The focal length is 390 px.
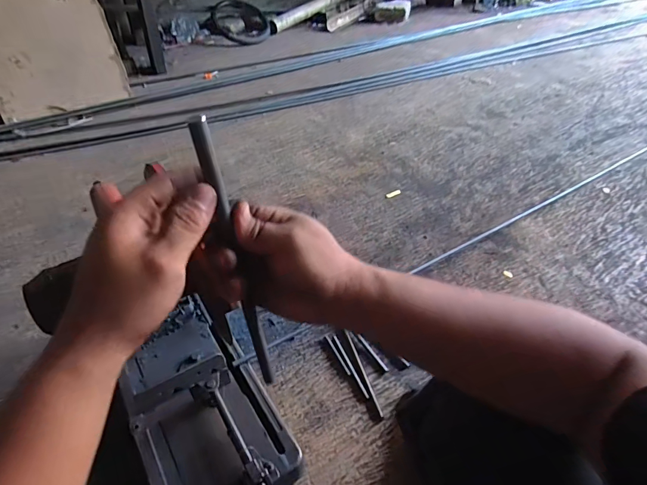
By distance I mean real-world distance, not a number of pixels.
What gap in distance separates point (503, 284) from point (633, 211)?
0.609 meters

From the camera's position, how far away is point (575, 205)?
1.343m

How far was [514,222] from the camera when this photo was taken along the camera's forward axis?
4.215ft

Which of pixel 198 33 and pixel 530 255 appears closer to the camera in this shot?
pixel 530 255

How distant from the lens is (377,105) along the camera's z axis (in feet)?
6.123

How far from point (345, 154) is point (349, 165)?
7.0 centimetres

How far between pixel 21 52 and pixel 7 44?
0.166ft

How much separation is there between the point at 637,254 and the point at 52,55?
230.1 centimetres

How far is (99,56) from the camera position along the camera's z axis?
1.703 m

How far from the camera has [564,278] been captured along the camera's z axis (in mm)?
1104

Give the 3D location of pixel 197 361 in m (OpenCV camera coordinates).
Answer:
(-0.268, 0.252, 0.801)

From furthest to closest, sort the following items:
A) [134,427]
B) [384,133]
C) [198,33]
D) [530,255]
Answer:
[198,33] > [384,133] > [530,255] > [134,427]

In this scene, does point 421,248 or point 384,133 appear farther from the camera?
point 384,133

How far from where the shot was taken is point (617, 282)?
1100 mm

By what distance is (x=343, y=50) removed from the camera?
2232mm

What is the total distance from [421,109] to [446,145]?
324 mm

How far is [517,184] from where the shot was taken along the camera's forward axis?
139.2 centimetres

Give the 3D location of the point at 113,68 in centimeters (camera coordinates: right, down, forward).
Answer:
(-97.7, -80.6, 173.5)

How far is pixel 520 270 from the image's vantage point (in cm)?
112.4

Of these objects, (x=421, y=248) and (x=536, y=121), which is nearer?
(x=421, y=248)

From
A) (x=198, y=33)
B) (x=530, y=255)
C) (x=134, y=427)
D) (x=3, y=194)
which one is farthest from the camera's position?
(x=198, y=33)

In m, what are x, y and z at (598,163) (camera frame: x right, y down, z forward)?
(1.062, -0.306, 1.548)

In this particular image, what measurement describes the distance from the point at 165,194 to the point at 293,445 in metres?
0.620
